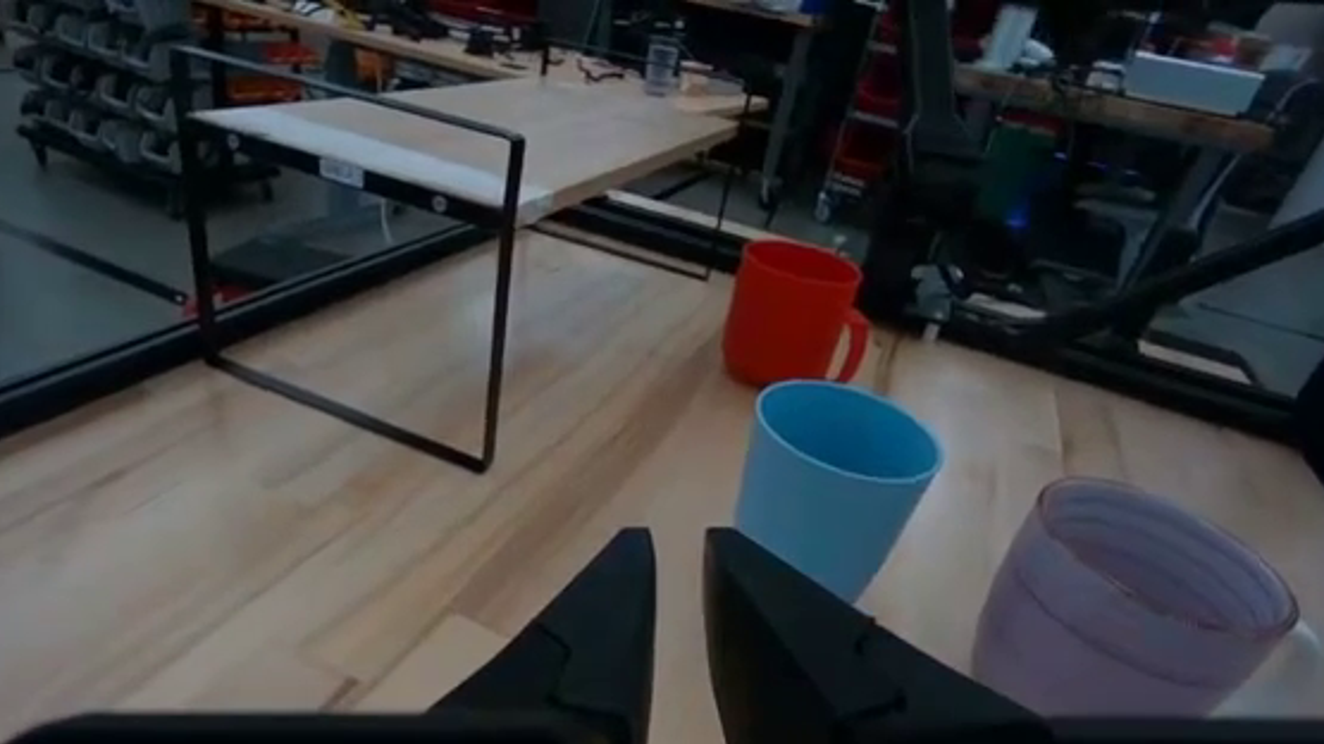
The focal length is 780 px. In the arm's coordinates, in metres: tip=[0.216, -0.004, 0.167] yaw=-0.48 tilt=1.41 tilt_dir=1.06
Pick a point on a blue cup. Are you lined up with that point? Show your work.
Blue cup: pixel (831, 487)
Spot straight below the gripper: below the image
Offset right in the image ≈ 0.088 m
Offset up in the image ≈ 0.158 m
Image right, in the arm's axes = (cos(yaw), sin(yaw)) = (cos(-0.48), sin(-0.48)) = (0.887, -0.462)
Image up, in the arm's axes = (-sin(yaw), cos(yaw)) = (0.462, 0.887)
Move = offset right * image right + offset up * image up = 0.088 * (0.887, -0.462) + 0.158 * (0.462, 0.887) = (0.151, 0.099) m
New position = tip + move = (0.216, -0.004) + (0.151, 0.099) = (0.367, 0.095) m
Length of the move = sqrt(0.151^2 + 0.099^2) = 0.181 m
Lined up (within 0.02 m)? 0.181 >= 0.02, so no
